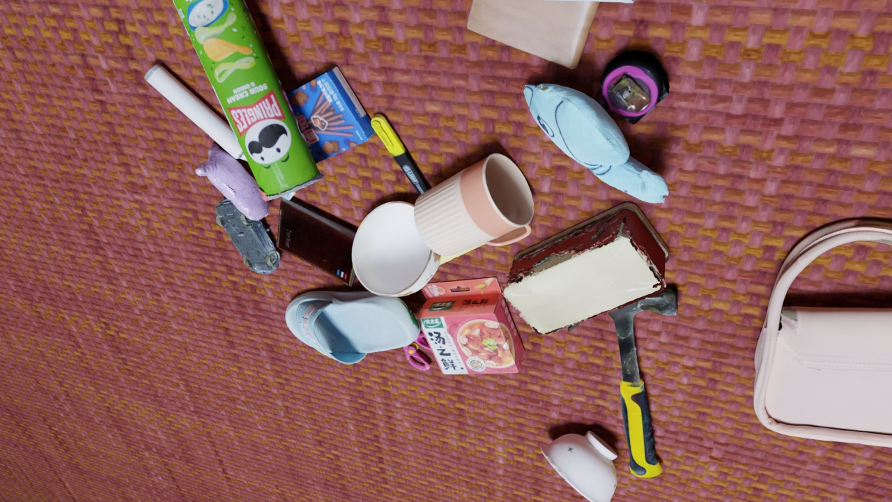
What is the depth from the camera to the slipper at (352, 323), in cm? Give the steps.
Edges: (287, 326), (420, 329)
Real span across the line of sight ≈ 18.2 cm
Span in the image = √((420 − 287)² + (329 − 326)²) = 133 px
Focal length ≈ 640 px
Depth = focal length × real span ÷ span in the image = 640 × 18.2 ÷ 133 = 87.6 cm
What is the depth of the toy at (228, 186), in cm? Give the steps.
Edges: (205, 161), (267, 214)
Real span across the line of sight ≈ 10.3 cm
Span in the image = √((267 − 205)² + (214 − 161)²) = 82 px
Depth = focal length × real span ÷ span in the image = 640 × 10.3 ÷ 82 = 80.4 cm
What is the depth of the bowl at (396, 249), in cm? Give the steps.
Edges: (396, 201), (396, 296)
Real span across the line of sight ≈ 11.5 cm
Span in the image = 296 − 201 = 95 px
Depth = focal length × real span ÷ span in the image = 640 × 11.5 ÷ 95 = 77.5 cm
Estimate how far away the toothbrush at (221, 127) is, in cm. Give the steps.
Edges: (147, 71), (287, 199)
Real span across the line of sight ≈ 23.4 cm
Span in the image = √((287 − 147)² + (199 − 71)²) = 190 px
Depth = focal length × real span ÷ span in the image = 640 × 23.4 ÷ 190 = 78.8 cm
